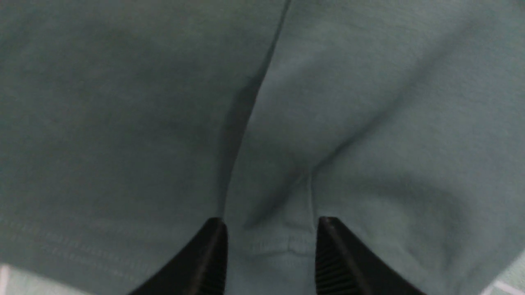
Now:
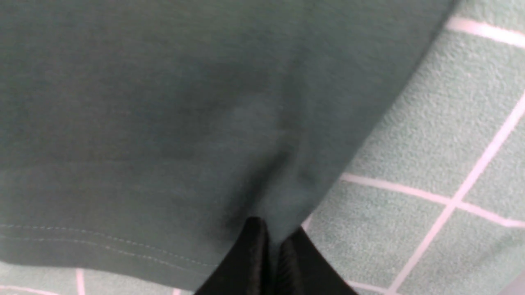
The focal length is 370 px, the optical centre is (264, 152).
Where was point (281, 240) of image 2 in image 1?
on the gripper
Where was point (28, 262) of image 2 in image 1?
out of view
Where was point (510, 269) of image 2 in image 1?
out of view
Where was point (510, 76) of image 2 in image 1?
out of view
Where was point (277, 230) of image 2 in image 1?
on the gripper
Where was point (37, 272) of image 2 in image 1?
out of view
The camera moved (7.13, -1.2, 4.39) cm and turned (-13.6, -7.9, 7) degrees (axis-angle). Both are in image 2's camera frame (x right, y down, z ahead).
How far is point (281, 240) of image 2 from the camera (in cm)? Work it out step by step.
Same point in image 1: it moves with the camera, so can't triangulate
Depth ~ 10.1 cm
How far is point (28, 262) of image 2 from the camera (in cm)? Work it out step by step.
Same point in image 1: out of view, so can't triangulate
Depth ~ 14.6 cm
